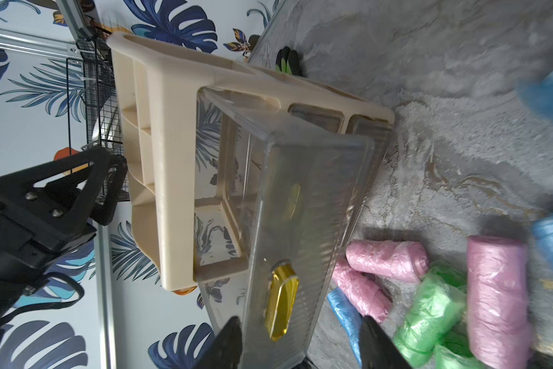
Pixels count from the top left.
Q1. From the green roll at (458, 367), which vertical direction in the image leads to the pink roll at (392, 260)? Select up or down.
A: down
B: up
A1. B: up

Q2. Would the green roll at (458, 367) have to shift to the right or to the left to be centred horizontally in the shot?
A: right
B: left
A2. B: left

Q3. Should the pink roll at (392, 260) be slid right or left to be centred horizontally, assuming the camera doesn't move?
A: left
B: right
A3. A: left

